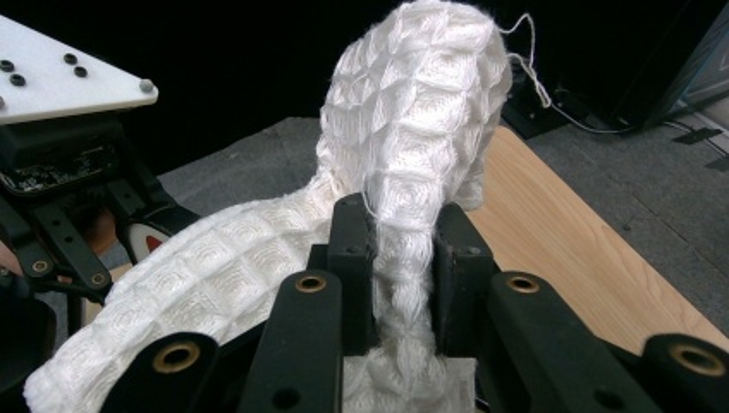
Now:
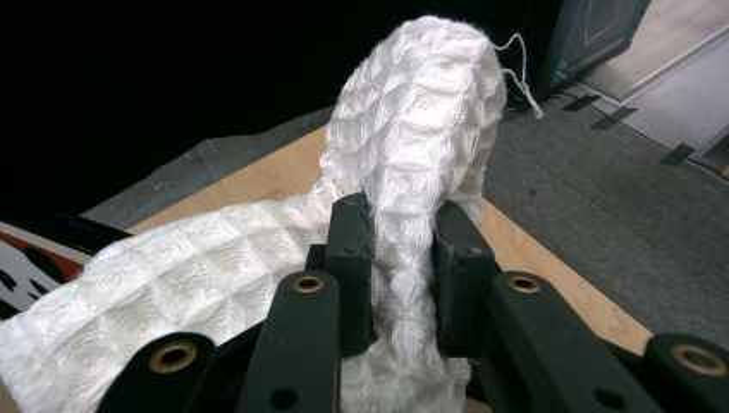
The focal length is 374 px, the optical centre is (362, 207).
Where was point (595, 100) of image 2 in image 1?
[715, 135]
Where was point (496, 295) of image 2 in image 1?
on the gripper
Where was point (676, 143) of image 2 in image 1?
out of view
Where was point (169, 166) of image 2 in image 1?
[248, 138]
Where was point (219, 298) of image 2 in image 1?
moved
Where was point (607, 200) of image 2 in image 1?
[716, 253]
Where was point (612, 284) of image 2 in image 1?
hidden
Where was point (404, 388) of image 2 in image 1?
moved
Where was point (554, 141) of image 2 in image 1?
[658, 175]
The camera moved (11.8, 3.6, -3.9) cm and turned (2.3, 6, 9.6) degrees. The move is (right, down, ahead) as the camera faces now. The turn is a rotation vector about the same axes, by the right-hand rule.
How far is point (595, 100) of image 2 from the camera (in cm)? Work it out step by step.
Same point in image 1: (715, 135)
Lens distortion: small
Without the rotation = (715, 135) rotated by (-2.3, -6, -9.6) degrees = (631, 106)
Shift in x = 631 - 595 = 36 px
Pixels from centre = 631 - 362 = 269 px
Depth = (focal length * move right - pixels from centre * move ahead) / shift = (374 * 11.8 - 269 * (-3.9)) / 36 = (4413.2 - (-1049.1)) / 36 = 5462.3 / 36 = 151.7 cm
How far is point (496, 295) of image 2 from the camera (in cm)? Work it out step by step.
Same point in image 1: it moves with the camera, so can't triangulate
Estimated depth ≈ 7.0 cm
